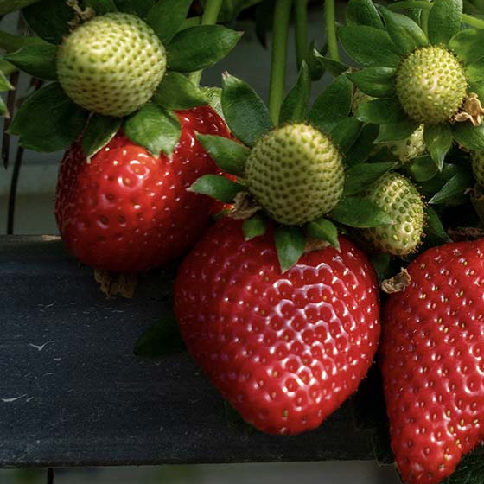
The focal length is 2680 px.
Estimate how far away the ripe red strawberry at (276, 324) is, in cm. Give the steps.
Endpoints: (268, 232), (268, 433)
Physical size: about 3.7 cm
Size in the image = 433 - 232 = 201 px
Distance = focal length * physical size / size in the image = 2680 * 3.7 / 201 = 49.3 cm
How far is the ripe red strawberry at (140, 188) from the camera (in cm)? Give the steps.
Endpoints: (54, 203), (216, 203)
Physical size: about 3.0 cm
Size in the image = 216 - 54 = 162 px
Distance = focal length * physical size / size in the image = 2680 * 3.0 / 162 = 49.6 cm
